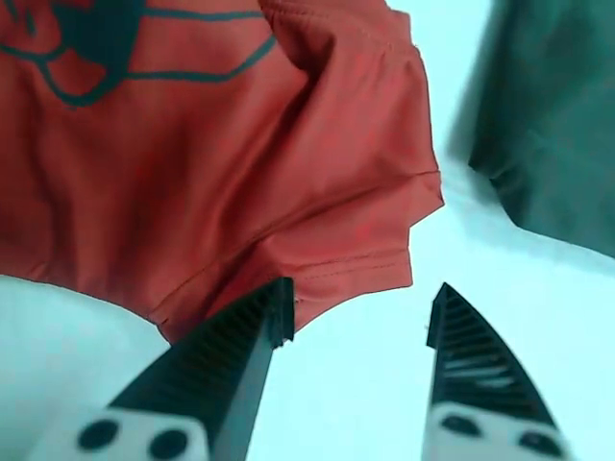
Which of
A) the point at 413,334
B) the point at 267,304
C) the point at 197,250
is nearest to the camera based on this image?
the point at 267,304

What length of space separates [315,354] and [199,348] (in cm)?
9.9

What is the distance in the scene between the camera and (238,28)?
16.3cm

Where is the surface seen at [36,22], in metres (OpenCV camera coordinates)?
(-0.108, -0.080, 0.165)

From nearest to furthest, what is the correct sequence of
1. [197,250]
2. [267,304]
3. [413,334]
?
[267,304] < [197,250] < [413,334]

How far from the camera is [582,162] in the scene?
178 millimetres

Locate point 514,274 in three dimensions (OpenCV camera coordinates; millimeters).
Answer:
(91, 20, 201)

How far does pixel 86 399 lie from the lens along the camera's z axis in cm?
18.3

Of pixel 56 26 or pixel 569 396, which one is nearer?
pixel 56 26

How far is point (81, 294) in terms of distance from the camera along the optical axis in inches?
7.20

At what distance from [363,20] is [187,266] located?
0.393 ft

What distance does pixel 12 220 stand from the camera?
0.563 ft

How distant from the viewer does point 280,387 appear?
19.1 centimetres

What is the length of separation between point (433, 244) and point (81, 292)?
0.150m

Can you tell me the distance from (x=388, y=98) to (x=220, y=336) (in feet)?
0.397

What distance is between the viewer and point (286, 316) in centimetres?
13.1

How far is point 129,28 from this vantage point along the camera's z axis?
0.161 m

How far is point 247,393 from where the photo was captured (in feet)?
0.321

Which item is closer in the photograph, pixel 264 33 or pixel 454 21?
pixel 264 33

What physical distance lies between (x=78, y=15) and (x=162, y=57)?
0.119ft

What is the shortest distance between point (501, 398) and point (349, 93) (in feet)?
0.407

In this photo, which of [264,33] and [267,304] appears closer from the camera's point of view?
[267,304]

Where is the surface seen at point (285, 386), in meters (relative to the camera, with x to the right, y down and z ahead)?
(-0.014, 0.069, 0.191)
